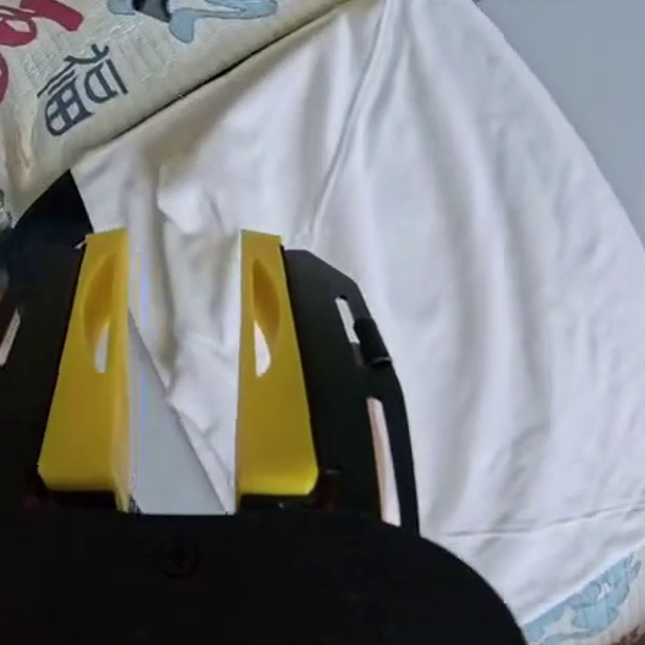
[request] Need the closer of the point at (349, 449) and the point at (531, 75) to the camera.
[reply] the point at (349, 449)
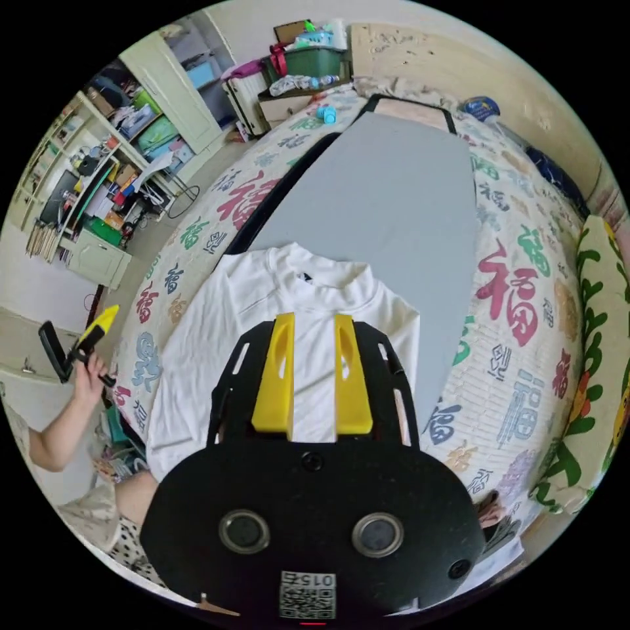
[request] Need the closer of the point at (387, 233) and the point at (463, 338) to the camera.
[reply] the point at (463, 338)
